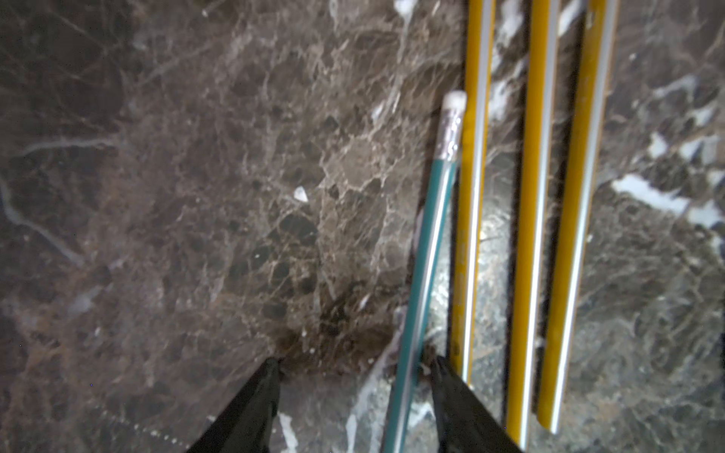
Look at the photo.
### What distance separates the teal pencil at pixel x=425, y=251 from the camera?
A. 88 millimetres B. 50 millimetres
A.

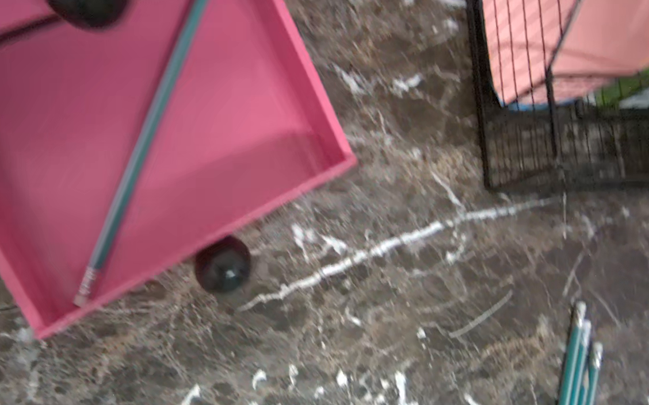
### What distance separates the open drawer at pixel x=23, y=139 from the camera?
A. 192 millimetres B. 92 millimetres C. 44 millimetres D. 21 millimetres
A.

